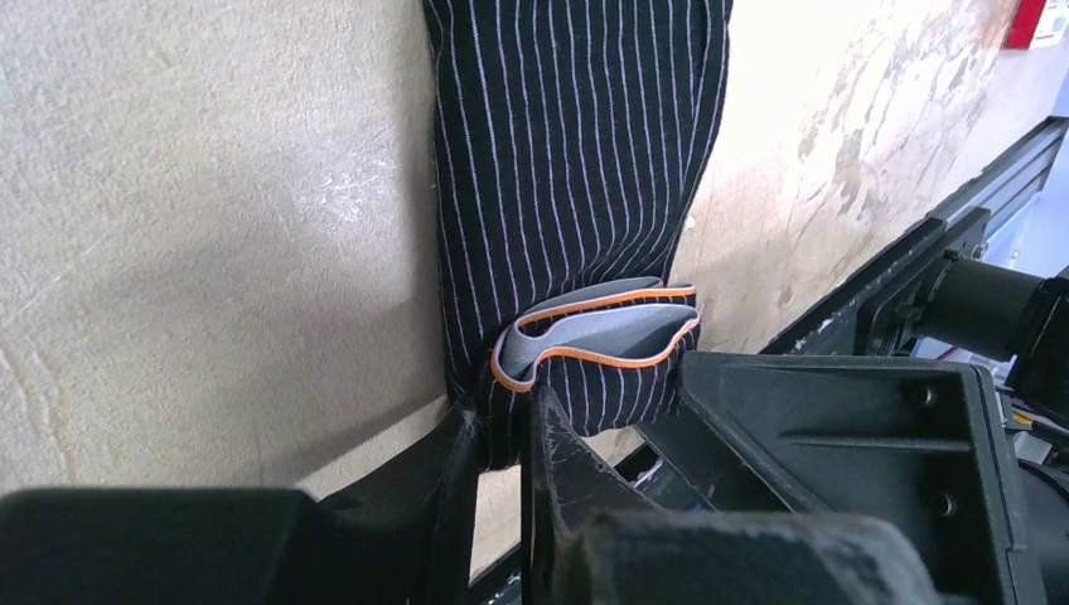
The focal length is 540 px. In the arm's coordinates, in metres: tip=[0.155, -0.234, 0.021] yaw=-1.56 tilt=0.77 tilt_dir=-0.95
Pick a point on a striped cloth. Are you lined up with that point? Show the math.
Striped cloth: at (576, 116)
Spot straight below the gripper: (478, 372)
Gap right in the image ≈ 0.026 m
Gap up in the image ≈ 0.072 m
Image right, in the arm's axes = (cos(yaw), sin(yaw)) = (cos(-1.56), sin(-1.56)) = (0.011, -1.000)
Image up, in the arm's axes = (-sin(yaw), cos(yaw)) = (1.000, 0.011)
Move = gap right × image right + gap up × image up = 0.026 × (0.011, -1.000) + 0.072 × (1.000, 0.011) = (0.072, -0.025) m
New position = tip + move = (0.155, -0.234) + (0.072, -0.025) = (0.227, -0.259) m
Length of the move = √(0.072² + (-0.025)²) = 0.076 m
Lined up (within 0.02 m)? 0.076 ≥ 0.02, so no
